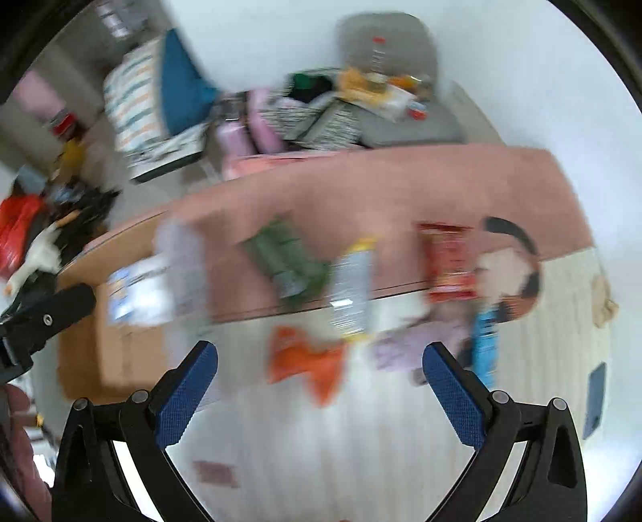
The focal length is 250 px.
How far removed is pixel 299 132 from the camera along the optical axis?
82.4cm

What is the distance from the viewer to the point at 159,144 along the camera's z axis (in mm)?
813

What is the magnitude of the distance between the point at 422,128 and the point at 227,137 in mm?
731

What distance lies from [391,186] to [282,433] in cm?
39.6

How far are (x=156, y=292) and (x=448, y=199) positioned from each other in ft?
1.51

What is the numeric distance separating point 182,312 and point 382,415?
27.4 centimetres

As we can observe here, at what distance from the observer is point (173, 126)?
0.77 meters

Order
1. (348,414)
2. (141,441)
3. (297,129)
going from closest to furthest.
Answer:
(141,441)
(348,414)
(297,129)

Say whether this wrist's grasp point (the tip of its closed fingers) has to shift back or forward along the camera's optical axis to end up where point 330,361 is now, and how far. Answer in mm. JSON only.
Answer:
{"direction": "forward", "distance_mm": 142}

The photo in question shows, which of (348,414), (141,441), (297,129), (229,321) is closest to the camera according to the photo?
(141,441)

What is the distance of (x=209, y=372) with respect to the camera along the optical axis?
0.10m

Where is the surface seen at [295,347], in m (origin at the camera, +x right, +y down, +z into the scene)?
(-0.026, 0.090, 0.283)

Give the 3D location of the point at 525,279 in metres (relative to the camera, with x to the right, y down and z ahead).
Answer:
(0.331, 0.013, 0.293)

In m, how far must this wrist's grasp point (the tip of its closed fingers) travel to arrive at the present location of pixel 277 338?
0.19

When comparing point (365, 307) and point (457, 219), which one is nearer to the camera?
point (365, 307)

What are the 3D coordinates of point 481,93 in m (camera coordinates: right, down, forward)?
(0.552, -0.599, 0.532)

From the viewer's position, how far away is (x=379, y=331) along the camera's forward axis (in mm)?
306

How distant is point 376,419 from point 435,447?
4.10 inches

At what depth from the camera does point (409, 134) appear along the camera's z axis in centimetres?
73.4

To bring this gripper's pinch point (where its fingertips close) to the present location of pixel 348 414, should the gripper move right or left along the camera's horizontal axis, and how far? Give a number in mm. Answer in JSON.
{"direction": "right", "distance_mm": 38}

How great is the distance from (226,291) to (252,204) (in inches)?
5.64

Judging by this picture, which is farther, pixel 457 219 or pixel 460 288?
pixel 457 219

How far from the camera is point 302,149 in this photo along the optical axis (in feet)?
2.90

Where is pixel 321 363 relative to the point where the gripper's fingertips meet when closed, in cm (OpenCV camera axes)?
(0.3, 6.9, 14.1)

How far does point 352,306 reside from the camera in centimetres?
28.9

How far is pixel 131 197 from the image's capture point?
1423 millimetres

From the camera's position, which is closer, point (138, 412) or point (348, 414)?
point (138, 412)
